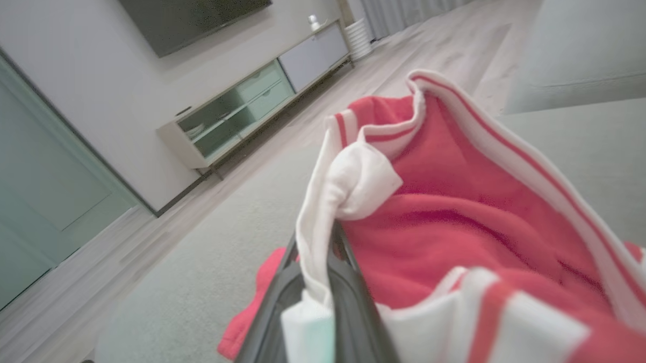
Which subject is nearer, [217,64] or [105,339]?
[105,339]

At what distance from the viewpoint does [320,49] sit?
2.559 m

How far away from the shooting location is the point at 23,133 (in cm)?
178.7

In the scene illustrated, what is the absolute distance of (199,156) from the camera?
188.4 cm

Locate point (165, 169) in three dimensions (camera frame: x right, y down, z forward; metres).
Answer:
(-1.172, -0.090, 1.952)

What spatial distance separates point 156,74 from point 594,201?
232.2 centimetres

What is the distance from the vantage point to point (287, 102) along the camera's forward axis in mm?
2295

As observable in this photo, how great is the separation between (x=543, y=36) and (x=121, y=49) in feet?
7.263

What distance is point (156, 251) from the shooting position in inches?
56.72

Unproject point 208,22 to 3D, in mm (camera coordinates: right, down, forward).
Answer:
(-870, -1201, 2073)

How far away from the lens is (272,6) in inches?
100.61

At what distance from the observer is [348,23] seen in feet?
10.049

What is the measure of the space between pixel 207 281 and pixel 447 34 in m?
2.600

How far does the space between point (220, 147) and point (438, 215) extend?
6.904 ft

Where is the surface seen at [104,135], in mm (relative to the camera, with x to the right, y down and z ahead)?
(-1431, -304, 1699)

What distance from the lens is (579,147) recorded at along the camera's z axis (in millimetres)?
201

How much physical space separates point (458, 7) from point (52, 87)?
3.625m

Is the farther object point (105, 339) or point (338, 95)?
point (338, 95)

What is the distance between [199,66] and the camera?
2094 mm

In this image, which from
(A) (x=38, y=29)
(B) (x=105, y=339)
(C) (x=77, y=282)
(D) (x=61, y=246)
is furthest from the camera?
(D) (x=61, y=246)

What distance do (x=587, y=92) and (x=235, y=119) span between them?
202.6cm

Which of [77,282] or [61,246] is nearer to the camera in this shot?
[77,282]

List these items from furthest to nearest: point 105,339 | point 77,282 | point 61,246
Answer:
1. point 61,246
2. point 77,282
3. point 105,339
